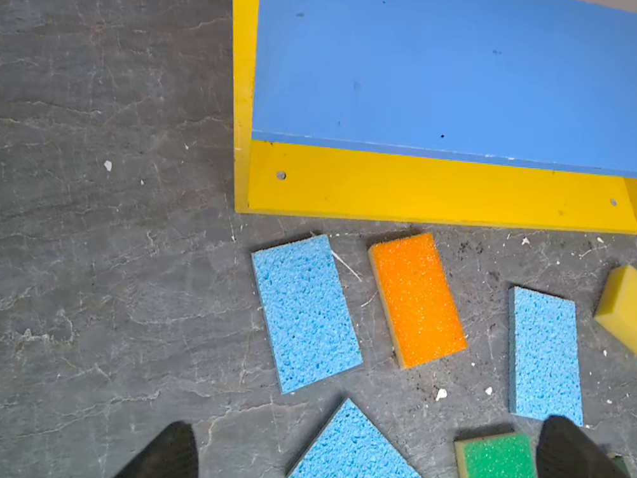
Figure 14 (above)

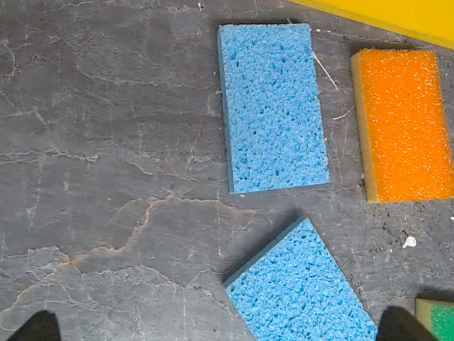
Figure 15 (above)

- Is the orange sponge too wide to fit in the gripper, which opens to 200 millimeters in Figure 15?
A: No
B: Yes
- A: No
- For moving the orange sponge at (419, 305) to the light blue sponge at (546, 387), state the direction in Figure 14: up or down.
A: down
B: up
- A: down
